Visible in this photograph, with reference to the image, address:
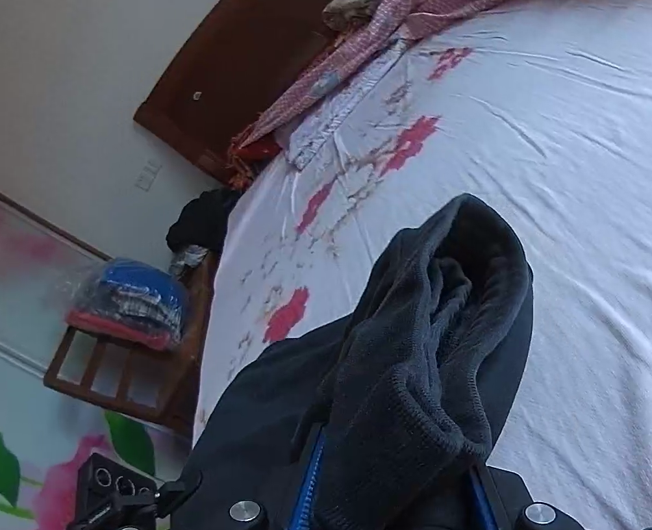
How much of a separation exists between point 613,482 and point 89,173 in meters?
2.22

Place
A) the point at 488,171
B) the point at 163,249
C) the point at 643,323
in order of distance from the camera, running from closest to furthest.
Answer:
the point at 643,323, the point at 488,171, the point at 163,249

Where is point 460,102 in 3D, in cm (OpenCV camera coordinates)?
(16.5, -22.0, 47.7)

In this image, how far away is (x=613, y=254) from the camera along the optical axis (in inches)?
7.86

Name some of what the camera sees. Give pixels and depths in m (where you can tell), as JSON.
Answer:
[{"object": "pants", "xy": [458, 320]}, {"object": "wooden headboard", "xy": [238, 40], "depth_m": 1.580}]

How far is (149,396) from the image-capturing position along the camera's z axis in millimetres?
1274

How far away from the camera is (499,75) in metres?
0.44

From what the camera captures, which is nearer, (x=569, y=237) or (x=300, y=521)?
(x=300, y=521)

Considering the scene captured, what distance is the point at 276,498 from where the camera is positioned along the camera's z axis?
7.8 centimetres

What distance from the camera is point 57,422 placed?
1154mm

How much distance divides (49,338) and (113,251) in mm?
725

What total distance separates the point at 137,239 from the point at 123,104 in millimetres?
716

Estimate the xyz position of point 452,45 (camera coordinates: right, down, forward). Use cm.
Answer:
(20.7, -41.5, 63.3)

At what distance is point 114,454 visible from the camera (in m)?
1.23

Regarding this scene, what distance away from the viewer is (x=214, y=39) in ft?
5.15

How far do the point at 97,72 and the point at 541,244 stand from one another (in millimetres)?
2060

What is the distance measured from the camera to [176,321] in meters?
1.33

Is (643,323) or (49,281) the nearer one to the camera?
(643,323)
